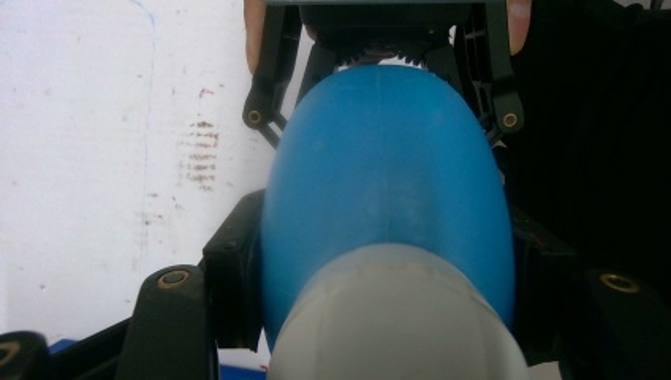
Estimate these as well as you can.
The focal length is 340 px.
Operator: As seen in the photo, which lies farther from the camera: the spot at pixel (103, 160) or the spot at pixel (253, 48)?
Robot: The spot at pixel (103, 160) is more distant.
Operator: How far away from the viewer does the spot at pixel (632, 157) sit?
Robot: Looks like 34.5 cm.
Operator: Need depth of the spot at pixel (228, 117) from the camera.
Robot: 35.6 cm.
